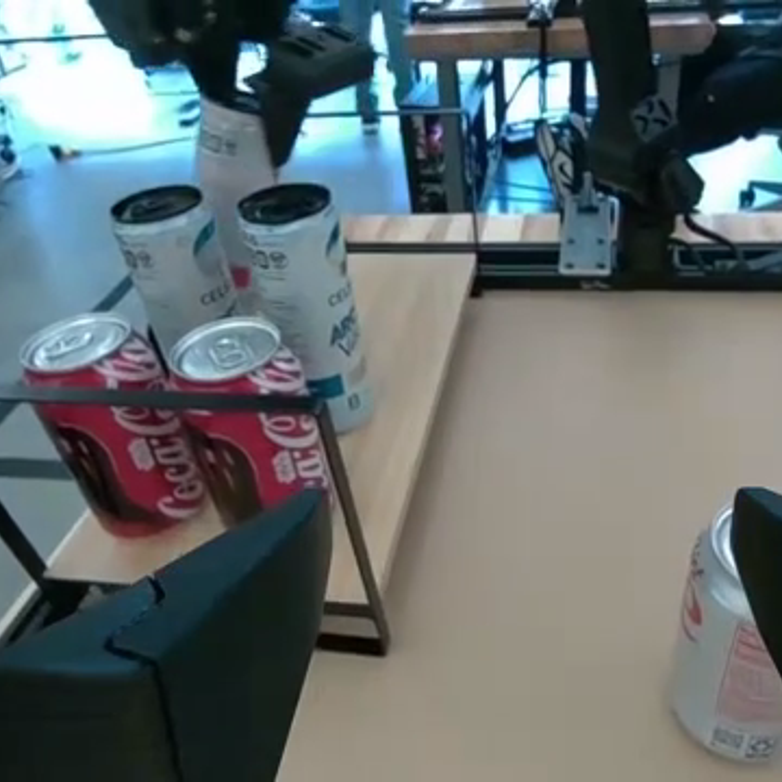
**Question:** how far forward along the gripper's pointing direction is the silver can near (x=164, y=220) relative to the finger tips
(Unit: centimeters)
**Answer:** 31.9 cm

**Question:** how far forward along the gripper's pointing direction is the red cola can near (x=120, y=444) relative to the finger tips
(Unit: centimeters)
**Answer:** 24.5 cm

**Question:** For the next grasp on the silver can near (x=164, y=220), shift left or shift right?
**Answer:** left

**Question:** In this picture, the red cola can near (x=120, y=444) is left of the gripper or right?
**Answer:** left

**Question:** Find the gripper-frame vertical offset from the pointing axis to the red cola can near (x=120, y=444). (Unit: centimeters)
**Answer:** 9.5 cm down

